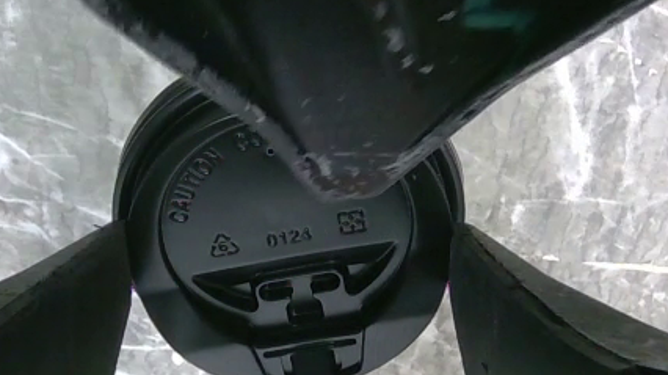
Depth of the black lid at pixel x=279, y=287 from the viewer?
About 0.148 m
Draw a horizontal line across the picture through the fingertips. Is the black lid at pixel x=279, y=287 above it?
No
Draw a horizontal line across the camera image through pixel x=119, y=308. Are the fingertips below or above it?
Above
